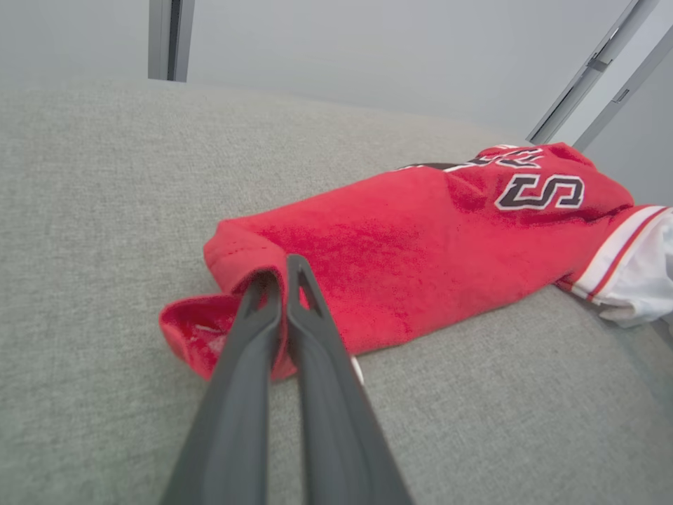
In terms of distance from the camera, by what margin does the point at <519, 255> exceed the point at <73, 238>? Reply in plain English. Close to 9 cm.
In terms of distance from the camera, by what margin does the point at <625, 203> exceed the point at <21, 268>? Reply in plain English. Close to 16 cm.
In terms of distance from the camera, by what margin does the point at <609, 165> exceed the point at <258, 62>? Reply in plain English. Close to 33 cm.
